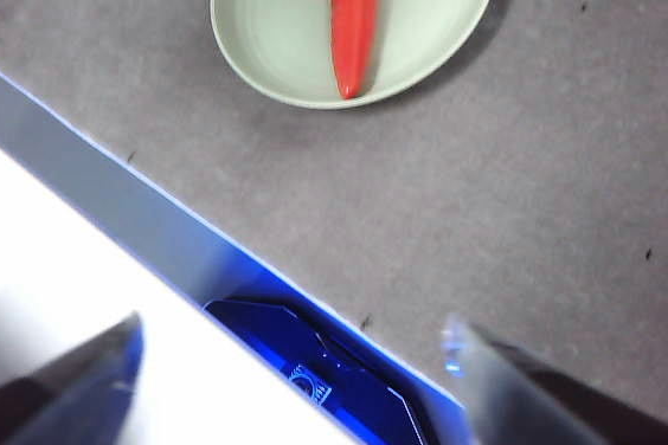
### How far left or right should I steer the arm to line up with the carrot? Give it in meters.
right by 0.041 m

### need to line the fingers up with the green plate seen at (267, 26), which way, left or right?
left

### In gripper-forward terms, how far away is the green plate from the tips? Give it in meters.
0.317 m

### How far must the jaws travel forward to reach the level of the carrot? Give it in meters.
0.280 m

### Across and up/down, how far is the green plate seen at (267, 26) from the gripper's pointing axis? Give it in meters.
left by 0.023 m, then up by 0.067 m

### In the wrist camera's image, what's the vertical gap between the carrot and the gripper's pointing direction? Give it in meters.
up by 0.078 m

